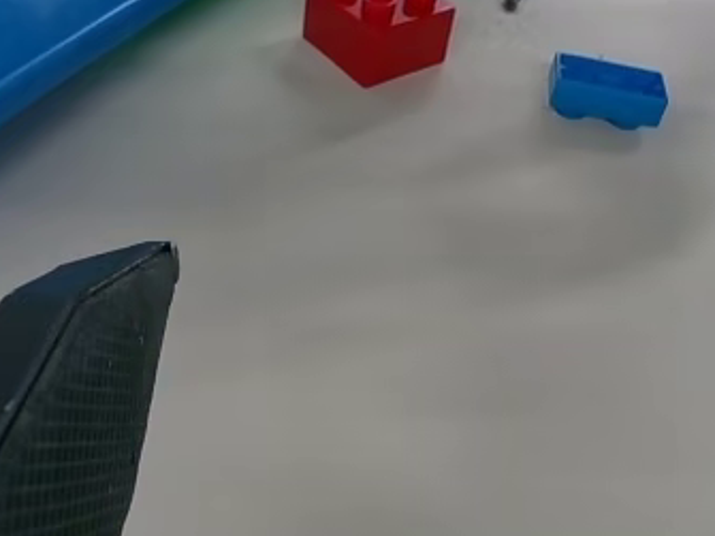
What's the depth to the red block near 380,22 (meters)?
The camera is 0.221 m from the red block near 380,22.
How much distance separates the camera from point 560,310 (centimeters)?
It's about 17.8 cm away.
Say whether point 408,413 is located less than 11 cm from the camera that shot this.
No.
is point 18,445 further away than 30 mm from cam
Yes.
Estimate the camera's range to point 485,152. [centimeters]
21.5 cm or so.
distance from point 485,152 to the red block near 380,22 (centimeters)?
They're about 4.5 cm apart.
